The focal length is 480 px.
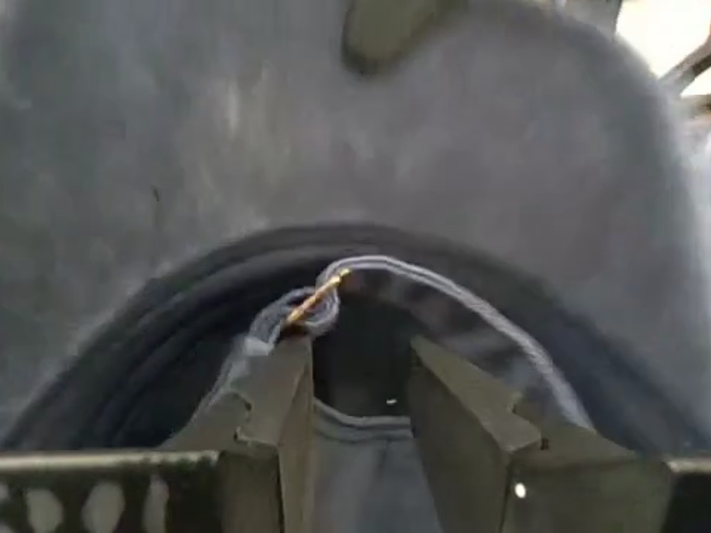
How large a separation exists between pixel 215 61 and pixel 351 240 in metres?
0.059

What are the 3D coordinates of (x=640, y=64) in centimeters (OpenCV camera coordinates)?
(7.4, -5.3, 13.1)

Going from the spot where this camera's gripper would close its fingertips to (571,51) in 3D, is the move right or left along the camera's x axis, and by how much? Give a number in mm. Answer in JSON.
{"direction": "right", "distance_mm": 56}

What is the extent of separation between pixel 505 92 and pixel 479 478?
10.2 centimetres

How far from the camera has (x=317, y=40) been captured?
0.414 feet

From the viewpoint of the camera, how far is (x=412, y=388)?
100mm

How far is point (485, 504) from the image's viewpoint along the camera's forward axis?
0.230 feet

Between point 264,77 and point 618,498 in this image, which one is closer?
point 618,498

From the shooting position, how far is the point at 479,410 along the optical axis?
73 mm

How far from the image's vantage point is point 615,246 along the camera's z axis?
0.128 metres

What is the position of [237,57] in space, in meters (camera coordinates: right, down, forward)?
(-0.031, -0.055, 0.123)

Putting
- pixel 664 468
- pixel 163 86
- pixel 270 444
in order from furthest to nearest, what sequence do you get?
pixel 163 86
pixel 270 444
pixel 664 468

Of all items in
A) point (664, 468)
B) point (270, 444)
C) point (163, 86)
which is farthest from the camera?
point (163, 86)

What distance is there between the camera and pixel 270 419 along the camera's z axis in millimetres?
66

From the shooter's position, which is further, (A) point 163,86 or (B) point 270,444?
(A) point 163,86

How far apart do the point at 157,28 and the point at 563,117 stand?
0.108m

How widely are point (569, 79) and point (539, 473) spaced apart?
113mm

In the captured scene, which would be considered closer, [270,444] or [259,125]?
[270,444]

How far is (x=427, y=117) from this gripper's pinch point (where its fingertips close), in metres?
0.065

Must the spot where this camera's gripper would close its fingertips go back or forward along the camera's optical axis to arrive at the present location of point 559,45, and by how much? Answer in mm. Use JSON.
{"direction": "forward", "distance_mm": 24}

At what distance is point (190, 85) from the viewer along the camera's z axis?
0.400ft

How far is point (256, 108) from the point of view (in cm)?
12.5

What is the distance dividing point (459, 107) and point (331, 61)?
0.120 ft

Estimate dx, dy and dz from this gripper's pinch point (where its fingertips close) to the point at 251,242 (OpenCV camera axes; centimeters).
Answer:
(-2.9, -2.7, 1.5)

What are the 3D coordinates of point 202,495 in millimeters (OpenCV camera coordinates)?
(-12, 18, 36)

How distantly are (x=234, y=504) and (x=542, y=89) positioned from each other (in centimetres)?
13.0

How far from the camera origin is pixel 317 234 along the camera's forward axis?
0.125 m
